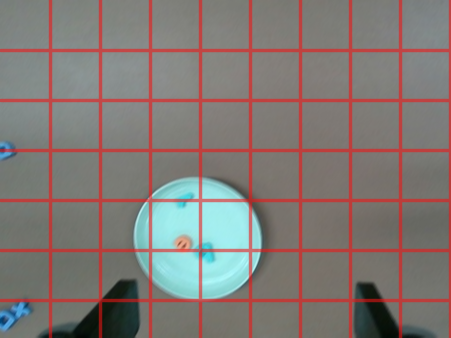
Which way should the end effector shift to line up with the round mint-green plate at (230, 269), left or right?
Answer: left
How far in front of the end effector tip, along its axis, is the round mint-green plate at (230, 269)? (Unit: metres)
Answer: 0.409 m
